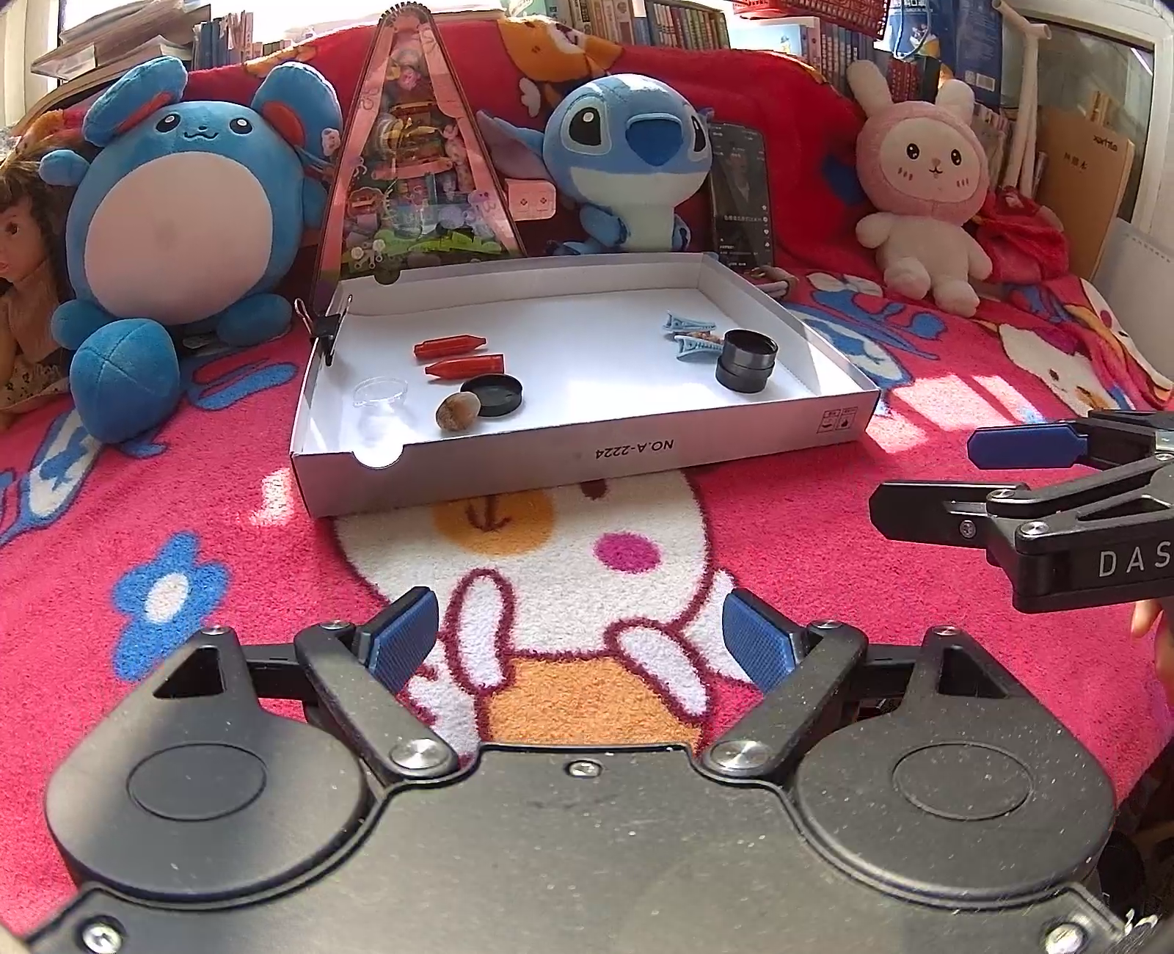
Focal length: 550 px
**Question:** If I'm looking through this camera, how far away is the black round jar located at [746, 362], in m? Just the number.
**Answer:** 0.31

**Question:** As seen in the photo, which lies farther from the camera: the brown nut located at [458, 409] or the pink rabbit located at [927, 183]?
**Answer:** pink rabbit

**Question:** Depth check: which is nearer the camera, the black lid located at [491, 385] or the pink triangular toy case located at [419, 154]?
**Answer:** black lid

